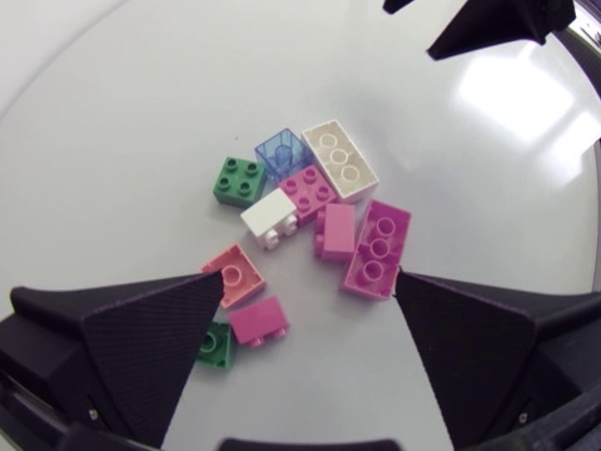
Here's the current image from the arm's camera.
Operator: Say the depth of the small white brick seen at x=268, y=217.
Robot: 7.1 inches
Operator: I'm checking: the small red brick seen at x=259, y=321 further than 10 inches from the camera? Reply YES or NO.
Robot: NO
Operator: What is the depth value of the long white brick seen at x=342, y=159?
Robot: 8.1 inches
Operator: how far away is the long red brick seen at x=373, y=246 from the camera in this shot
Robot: 7.3 inches
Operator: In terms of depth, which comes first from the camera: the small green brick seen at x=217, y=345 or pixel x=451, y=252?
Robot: The small green brick seen at x=217, y=345
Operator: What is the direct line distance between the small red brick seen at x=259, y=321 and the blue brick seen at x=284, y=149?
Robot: 4.8 inches
